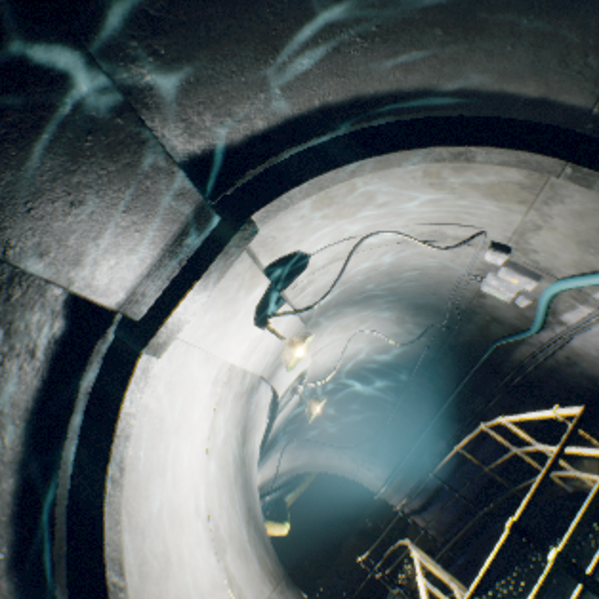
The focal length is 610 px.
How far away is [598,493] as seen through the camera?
302cm

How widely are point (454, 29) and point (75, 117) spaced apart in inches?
75.2

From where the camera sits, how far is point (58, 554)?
3.55 metres

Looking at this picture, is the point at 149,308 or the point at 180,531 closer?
the point at 149,308

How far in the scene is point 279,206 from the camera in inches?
158

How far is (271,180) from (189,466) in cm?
312

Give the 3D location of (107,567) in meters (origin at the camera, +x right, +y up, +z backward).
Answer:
(-1.05, -1.44, -3.62)

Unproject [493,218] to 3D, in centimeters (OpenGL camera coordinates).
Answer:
(179, 77, -553)

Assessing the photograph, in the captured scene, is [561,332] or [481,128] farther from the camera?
[561,332]

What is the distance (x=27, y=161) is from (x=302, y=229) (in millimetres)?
3229

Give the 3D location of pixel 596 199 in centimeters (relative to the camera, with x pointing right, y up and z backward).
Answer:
(218, 75, -437)

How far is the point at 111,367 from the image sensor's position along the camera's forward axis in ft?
12.5

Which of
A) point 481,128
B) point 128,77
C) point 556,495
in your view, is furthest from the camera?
point 556,495

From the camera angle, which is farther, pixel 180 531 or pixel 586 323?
pixel 586 323

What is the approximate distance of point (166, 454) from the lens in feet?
17.3

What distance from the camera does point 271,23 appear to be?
2661 mm

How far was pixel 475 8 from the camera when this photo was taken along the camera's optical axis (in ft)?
9.14

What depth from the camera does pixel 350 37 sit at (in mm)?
2930

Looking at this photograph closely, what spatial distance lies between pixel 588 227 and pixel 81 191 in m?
3.99

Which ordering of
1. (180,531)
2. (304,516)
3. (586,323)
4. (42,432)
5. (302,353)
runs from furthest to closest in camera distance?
(304,516), (586,323), (302,353), (180,531), (42,432)

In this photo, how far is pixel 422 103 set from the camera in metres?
3.68

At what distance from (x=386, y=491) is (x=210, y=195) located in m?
11.5

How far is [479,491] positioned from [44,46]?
39.7ft
